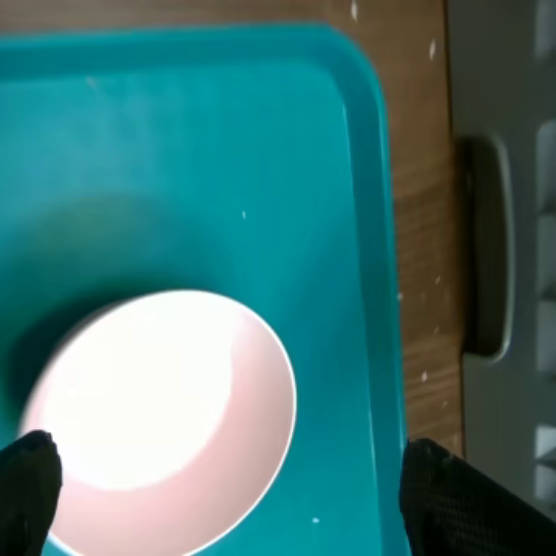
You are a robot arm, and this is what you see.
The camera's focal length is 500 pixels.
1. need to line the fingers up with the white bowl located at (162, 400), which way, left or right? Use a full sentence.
The white bowl located at (162, 400) is positioned to the gripper's left.
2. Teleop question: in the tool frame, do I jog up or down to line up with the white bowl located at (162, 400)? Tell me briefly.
Go down.
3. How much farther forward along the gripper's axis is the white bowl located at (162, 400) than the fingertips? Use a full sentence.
In the pointing direction, the distance still to close between the jaws and the white bowl located at (162, 400) is 12.3 centimeters.
